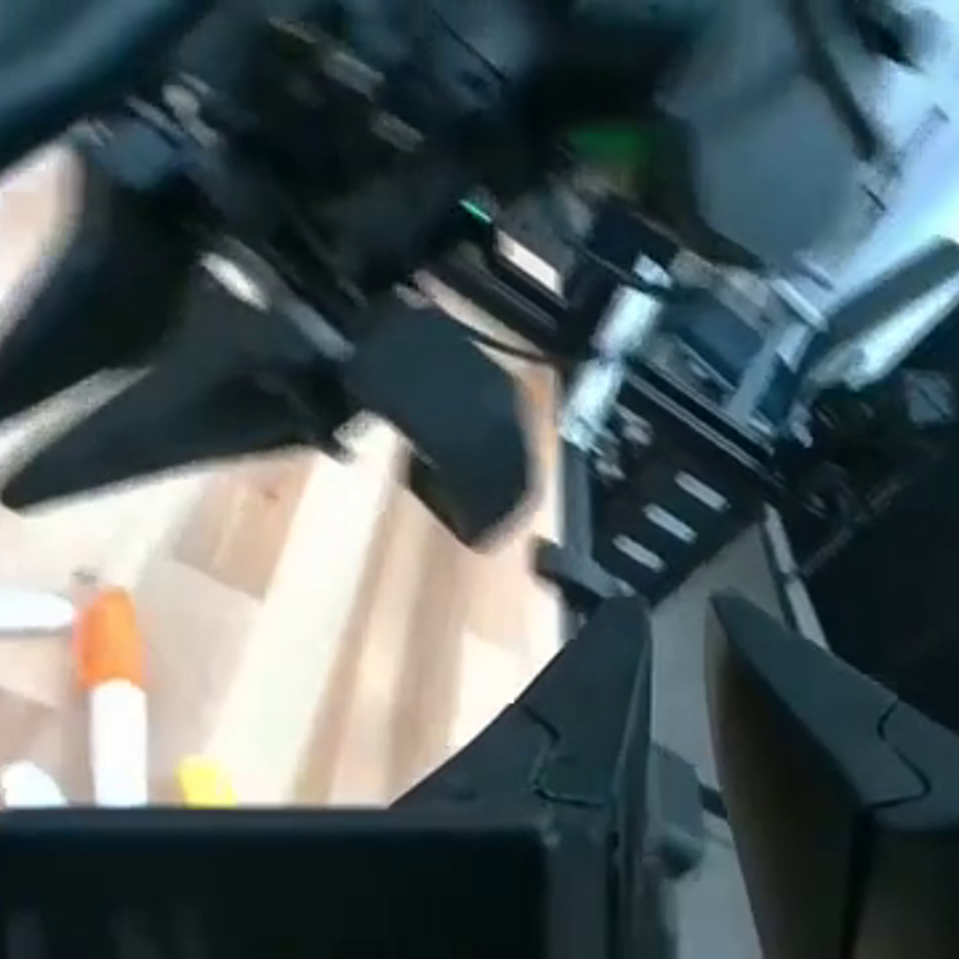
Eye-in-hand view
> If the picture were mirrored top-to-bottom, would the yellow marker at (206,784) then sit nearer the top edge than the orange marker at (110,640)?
yes
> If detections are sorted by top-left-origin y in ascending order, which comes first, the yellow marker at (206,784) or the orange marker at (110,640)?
the orange marker
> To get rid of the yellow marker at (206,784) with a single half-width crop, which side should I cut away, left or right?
left
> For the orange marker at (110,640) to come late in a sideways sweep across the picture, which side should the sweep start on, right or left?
right
